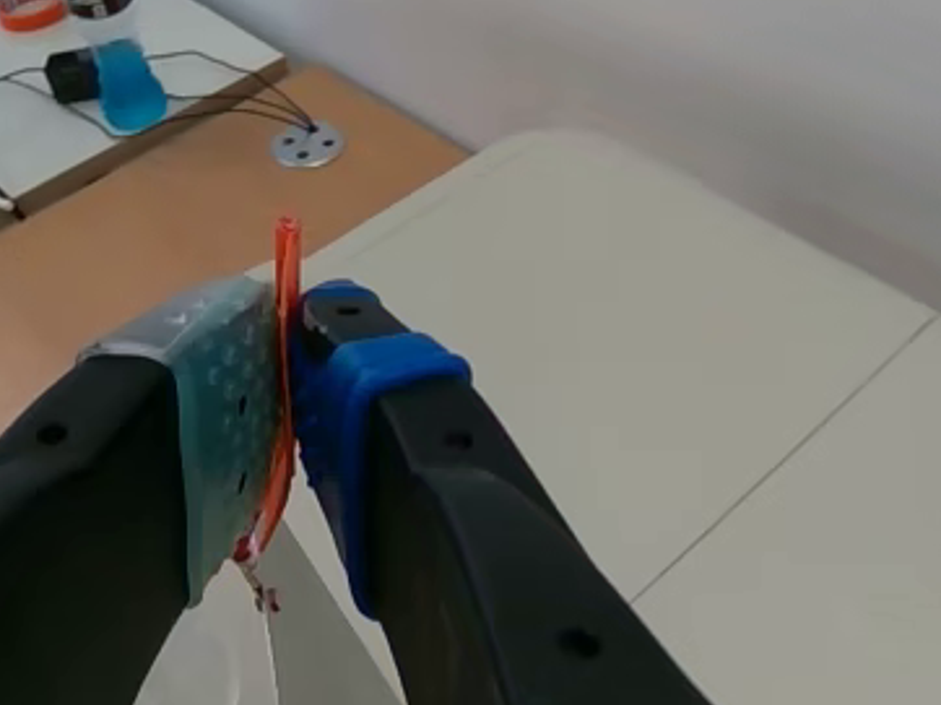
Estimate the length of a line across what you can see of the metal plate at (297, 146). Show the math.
True size ≈ 7.2 cm
Edges: (275, 153), (343, 139)
Apparent size = √((343 − 275)² + (153 − 139)²) = 69 px
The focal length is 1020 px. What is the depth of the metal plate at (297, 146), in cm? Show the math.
Depth = focal length × true size / apparent size = 1020 × 7.2 / 69 = 106.4 cm
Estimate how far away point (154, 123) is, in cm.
108.9
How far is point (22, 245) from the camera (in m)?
0.985
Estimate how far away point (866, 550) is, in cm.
43.5
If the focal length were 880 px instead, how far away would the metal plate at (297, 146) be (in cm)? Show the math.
Depth = focal length × true size / apparent size = 880 × 7.2 / 69 = 91.8 cm
